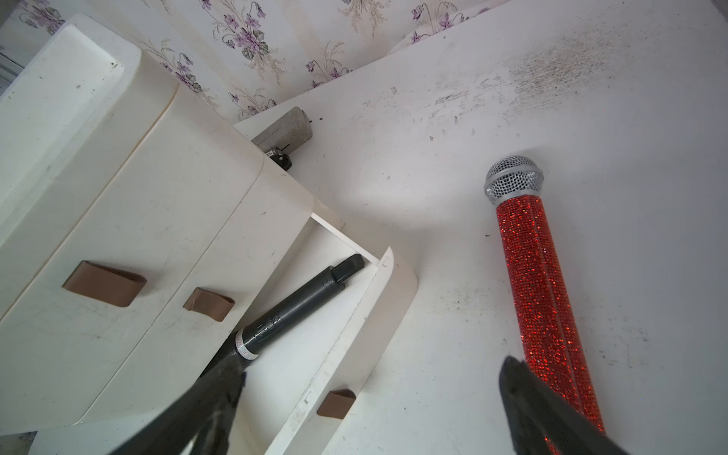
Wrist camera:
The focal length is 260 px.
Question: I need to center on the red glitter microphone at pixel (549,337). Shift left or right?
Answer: right

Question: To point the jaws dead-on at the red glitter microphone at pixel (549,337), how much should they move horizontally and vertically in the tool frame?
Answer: right by 135 mm / down by 66 mm

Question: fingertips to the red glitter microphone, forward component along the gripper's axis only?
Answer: approximately 74 mm

